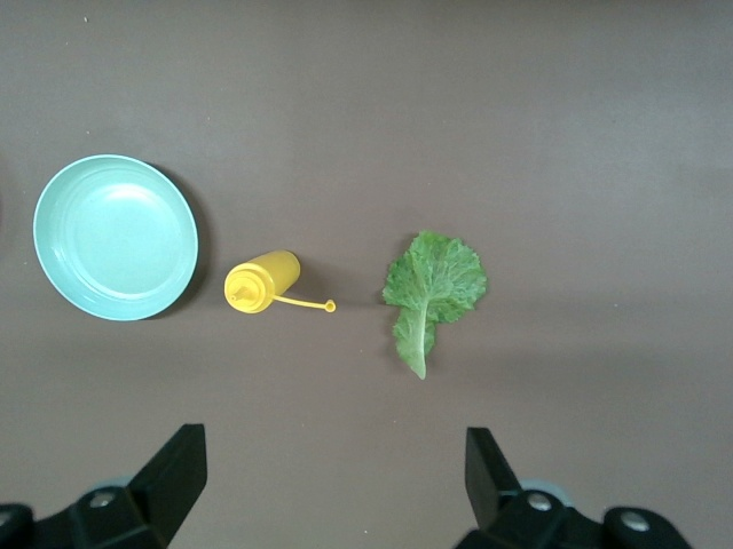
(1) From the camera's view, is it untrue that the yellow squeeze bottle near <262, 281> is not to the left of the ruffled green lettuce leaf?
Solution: yes
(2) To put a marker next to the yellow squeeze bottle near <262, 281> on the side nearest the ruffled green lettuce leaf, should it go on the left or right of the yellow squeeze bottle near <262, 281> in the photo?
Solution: right
